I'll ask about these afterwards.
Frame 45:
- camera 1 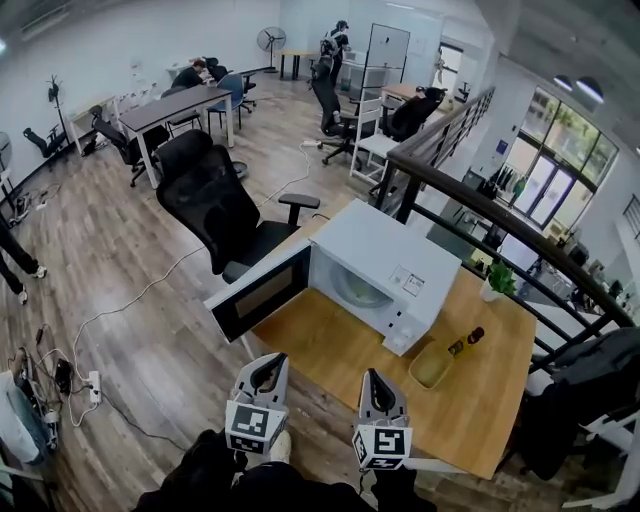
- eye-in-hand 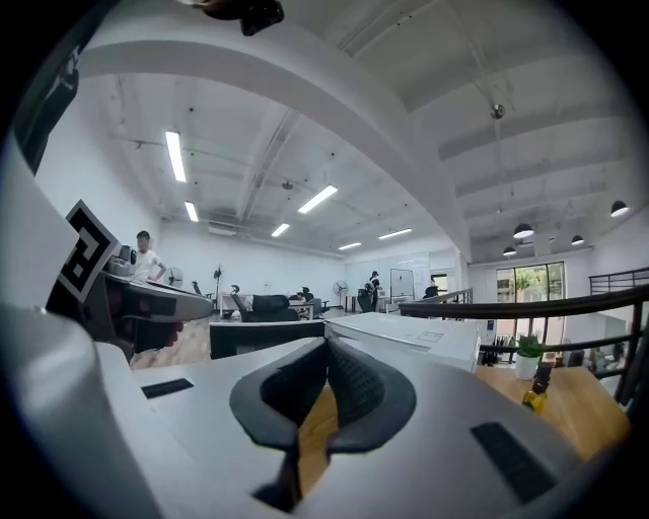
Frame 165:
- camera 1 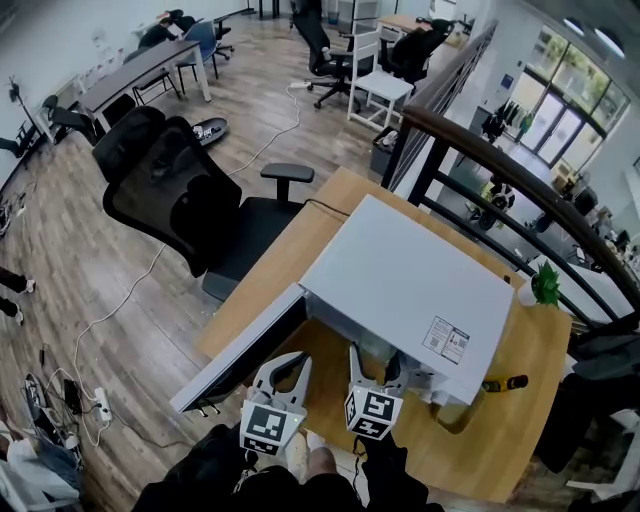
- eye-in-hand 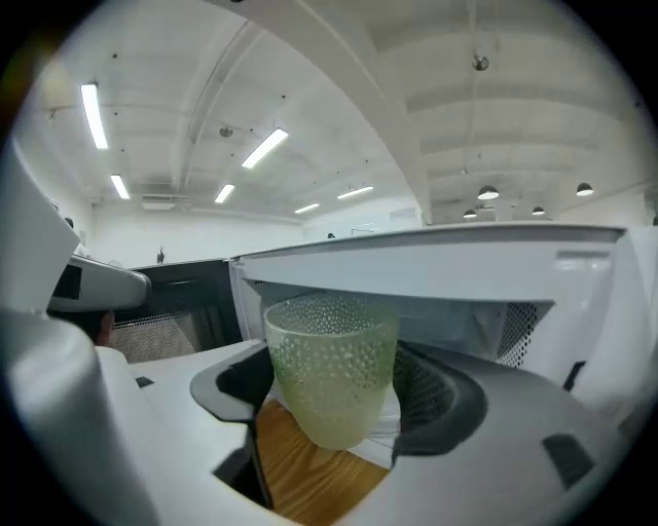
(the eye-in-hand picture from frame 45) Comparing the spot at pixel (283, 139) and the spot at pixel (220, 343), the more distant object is the spot at pixel (283, 139).
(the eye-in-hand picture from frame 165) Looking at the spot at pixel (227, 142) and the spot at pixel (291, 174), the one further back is the spot at pixel (291, 174).
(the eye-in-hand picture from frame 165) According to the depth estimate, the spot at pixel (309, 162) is 4.46m from the camera.
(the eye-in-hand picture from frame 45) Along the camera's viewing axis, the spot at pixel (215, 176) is 3.27m out.
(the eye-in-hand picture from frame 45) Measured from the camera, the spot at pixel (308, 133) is 2.48m away.
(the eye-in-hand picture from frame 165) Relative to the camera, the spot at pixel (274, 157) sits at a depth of 3.90m.
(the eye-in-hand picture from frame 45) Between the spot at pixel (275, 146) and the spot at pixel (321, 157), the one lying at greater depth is the spot at pixel (321, 157).
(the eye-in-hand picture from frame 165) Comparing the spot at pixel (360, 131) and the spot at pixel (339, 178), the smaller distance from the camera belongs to the spot at pixel (360, 131).
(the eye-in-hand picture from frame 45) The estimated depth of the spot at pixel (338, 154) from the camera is 3.04m.
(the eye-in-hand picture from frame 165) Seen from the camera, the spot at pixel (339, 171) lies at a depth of 5.21m.
